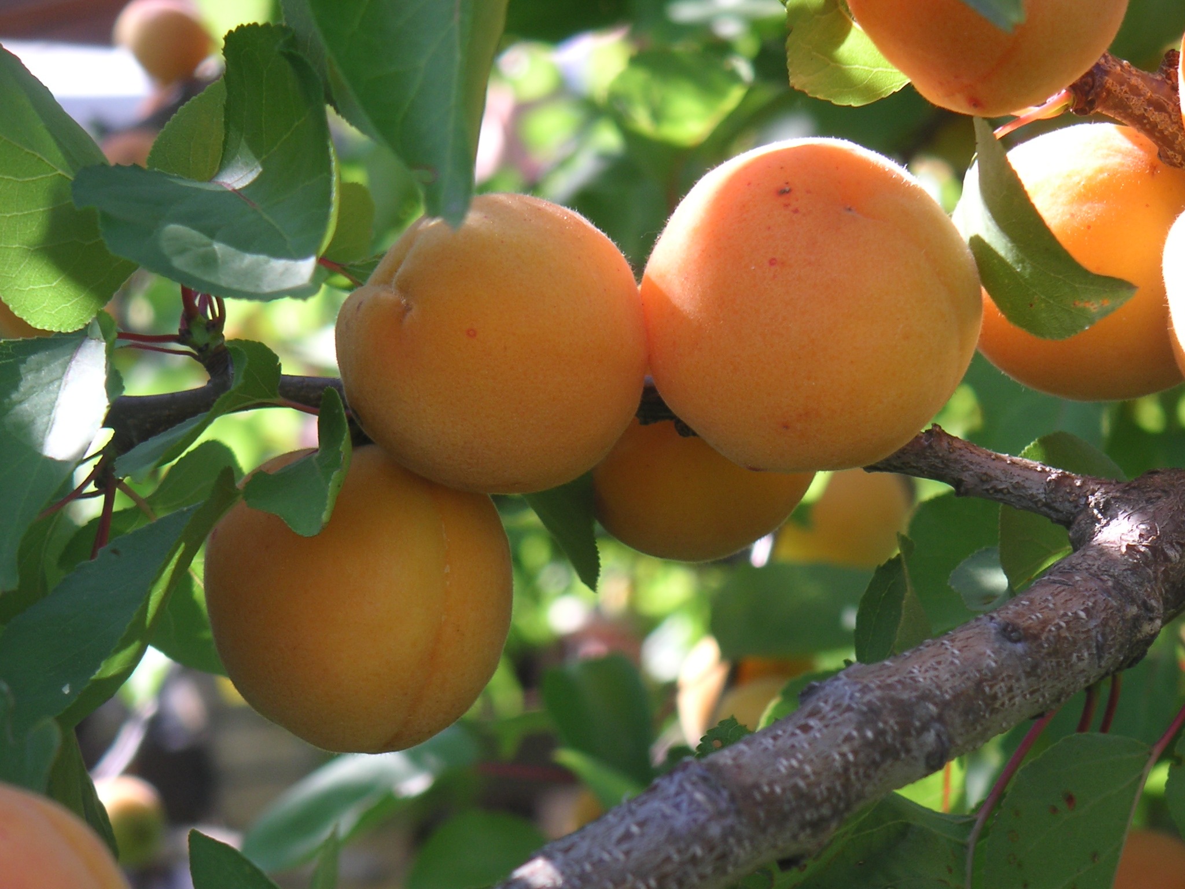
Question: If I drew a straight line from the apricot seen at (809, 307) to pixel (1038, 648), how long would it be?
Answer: 2.3 inches

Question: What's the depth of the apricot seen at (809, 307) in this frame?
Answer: 9.6 inches

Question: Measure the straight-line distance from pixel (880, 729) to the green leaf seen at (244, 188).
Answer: 4.5 inches

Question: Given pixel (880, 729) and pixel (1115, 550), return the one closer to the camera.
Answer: pixel (880, 729)

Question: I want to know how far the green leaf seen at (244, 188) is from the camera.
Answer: 9.4 inches

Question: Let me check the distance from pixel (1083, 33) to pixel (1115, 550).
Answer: 3.0 inches

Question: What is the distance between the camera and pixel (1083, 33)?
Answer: 9.3 inches

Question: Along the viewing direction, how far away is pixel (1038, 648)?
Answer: 9.2 inches

